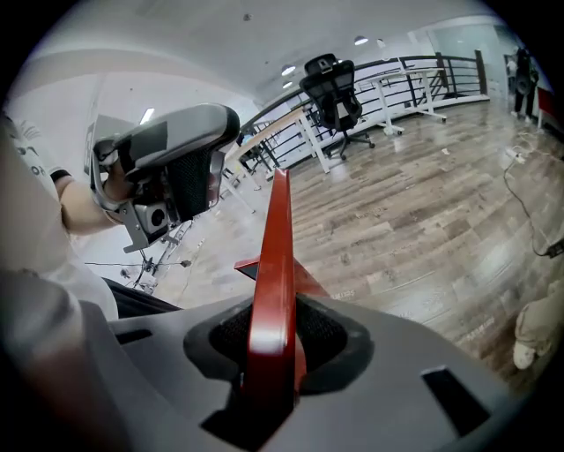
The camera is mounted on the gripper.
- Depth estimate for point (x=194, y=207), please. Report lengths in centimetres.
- 13.6 centimetres.
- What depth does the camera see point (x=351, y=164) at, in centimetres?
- 129.5 centimetres.
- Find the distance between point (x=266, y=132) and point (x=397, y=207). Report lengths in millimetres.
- 1297 millimetres.
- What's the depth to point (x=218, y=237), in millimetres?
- 1988 millimetres.
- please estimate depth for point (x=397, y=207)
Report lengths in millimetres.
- 722 millimetres.
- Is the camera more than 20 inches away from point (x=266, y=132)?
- Yes.
